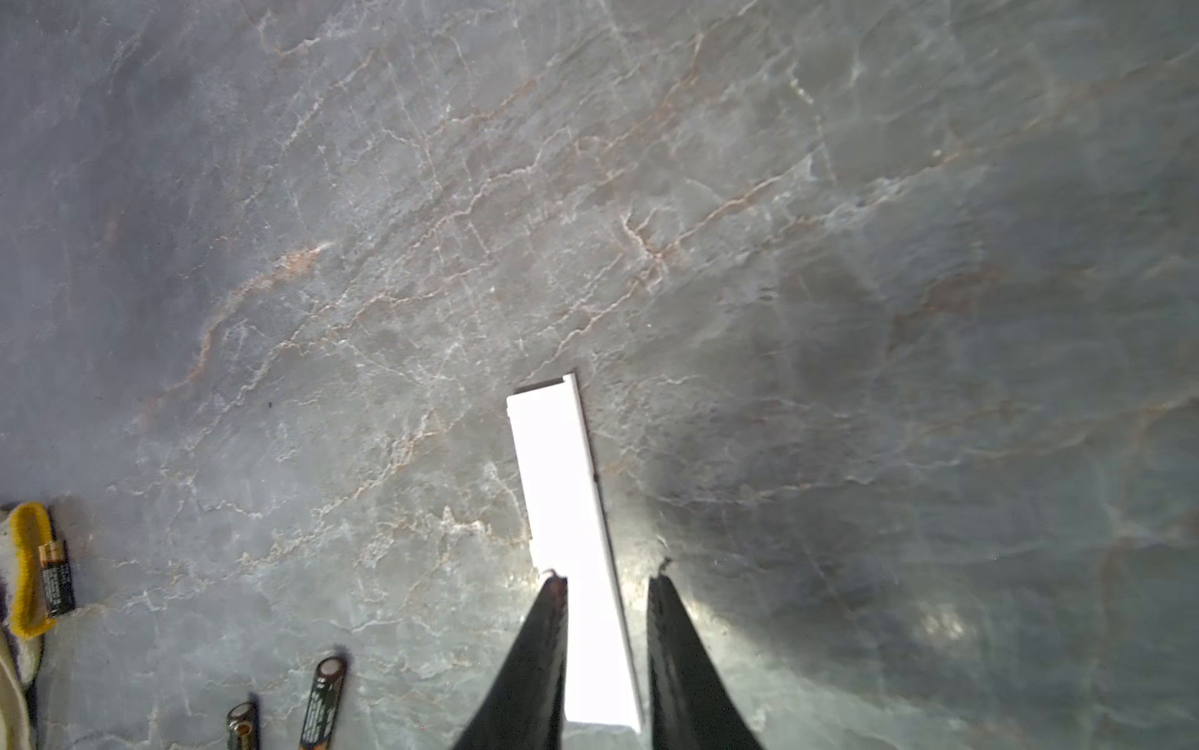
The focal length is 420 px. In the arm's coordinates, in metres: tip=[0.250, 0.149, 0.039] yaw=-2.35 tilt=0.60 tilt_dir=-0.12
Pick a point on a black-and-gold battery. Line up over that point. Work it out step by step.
Black-and-gold battery: at (331, 670)
Where the gripper would land: (643, 553)
Gap right in the picture ≈ -0.129 m
Gap up in the picture ≈ -0.064 m
Picture right, in the arm's axes = (cos(yaw), sin(yaw)) = (cos(-2.35), sin(-2.35)) = (-0.703, -0.711)
Picture up, in the arm's axes = (-sin(yaw), cos(yaw)) = (0.711, -0.703)
Move = gap right × picture right + gap up × picture up = -0.129 × (-0.703, -0.711) + (-0.064) × (0.711, -0.703) = (0.045, 0.137) m
New position = tip + move = (0.250, 0.149) + (0.045, 0.137) = (0.295, 0.286) m
Distance to move = √(0.045² + 0.137²) = 0.144 m
Lined up already (within 0.02 m)? 0.144 ≥ 0.02, so no
